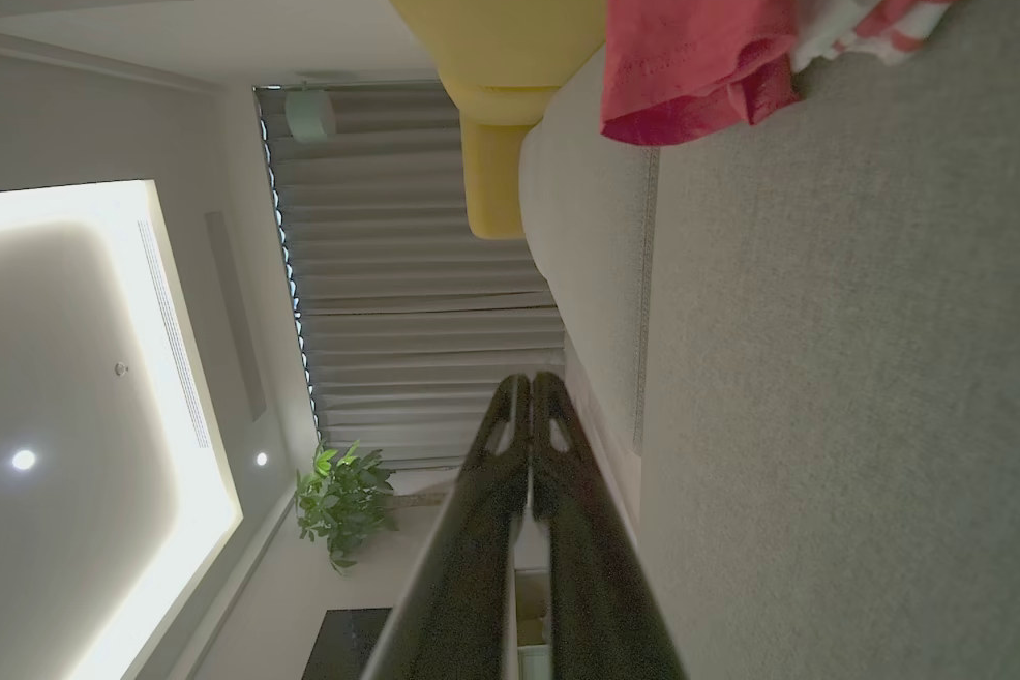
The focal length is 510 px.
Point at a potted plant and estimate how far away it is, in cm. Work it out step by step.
Pixel: (343, 492)
Endpoints: (298, 515), (388, 501)
Size in pixels = sqrt((388 - 298)^2 + (515 - 501)^2) = 91 px
Physical size ≈ 58.2 cm
Depth = focal length * physical size / size in pixels = 510 * 58.2 / 91 = 326.2 cm
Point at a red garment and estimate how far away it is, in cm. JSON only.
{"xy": [702, 10], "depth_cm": 16.6}
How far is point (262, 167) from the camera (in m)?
3.381
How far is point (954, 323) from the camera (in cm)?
12.5
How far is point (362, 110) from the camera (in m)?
3.309
